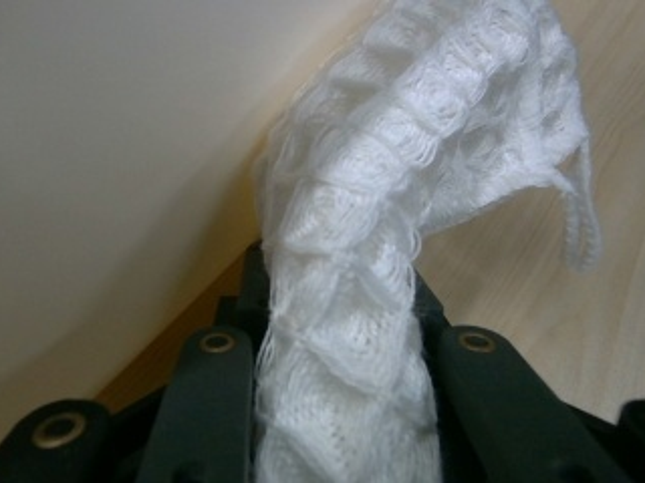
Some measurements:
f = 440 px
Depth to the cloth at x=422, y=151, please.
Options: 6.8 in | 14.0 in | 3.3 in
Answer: 3.3 in
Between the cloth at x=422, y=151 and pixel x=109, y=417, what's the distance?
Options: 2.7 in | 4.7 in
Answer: 2.7 in
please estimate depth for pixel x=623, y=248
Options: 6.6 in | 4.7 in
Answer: 6.6 in
